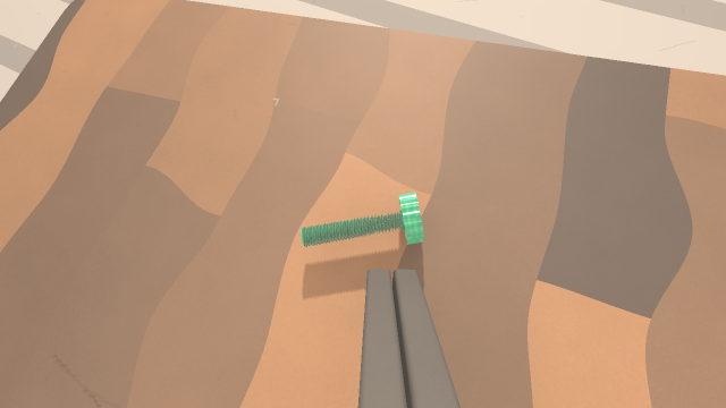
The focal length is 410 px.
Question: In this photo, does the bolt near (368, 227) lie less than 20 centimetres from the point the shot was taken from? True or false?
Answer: true

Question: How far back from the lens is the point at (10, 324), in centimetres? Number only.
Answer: 13.0

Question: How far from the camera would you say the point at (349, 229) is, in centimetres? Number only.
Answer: 11.7

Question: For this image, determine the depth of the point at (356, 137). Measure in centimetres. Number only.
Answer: 13.9

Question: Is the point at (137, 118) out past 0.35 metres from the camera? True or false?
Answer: false

